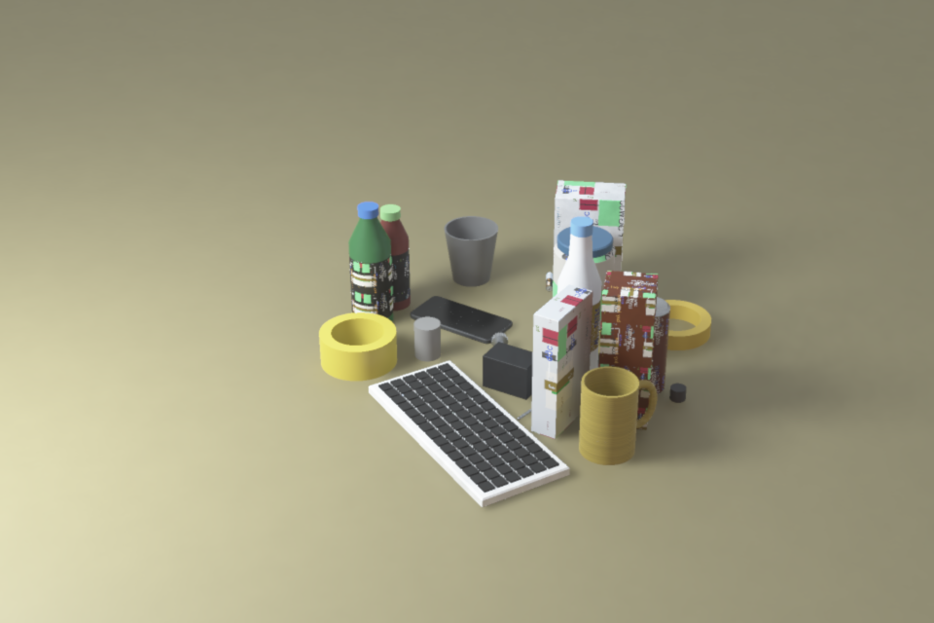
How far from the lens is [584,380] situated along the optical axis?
1.871 m

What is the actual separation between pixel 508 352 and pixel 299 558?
0.457 metres

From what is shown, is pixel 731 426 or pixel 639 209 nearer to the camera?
pixel 731 426

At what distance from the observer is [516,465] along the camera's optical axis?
185.5 centimetres

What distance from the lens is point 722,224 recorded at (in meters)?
2.477

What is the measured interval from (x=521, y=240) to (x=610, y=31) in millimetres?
1055

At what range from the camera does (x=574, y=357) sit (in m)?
1.917

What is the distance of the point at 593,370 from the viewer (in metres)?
1.887

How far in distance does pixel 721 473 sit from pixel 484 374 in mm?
363

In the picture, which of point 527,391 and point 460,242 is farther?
point 460,242

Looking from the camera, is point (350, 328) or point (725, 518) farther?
point (350, 328)

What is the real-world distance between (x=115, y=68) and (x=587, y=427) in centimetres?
168.9

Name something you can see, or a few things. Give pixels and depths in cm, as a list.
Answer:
- phone (462, 318): 219.2 cm
- mug (611, 415): 184.5 cm

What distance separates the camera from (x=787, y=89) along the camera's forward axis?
9.874 feet

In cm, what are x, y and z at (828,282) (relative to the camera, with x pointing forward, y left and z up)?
(229.9, -56.6, 4.5)

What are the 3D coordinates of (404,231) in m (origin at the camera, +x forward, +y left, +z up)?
(2.186, 0.093, 0.119)

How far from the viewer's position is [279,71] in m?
3.113

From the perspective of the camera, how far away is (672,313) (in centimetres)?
220.1
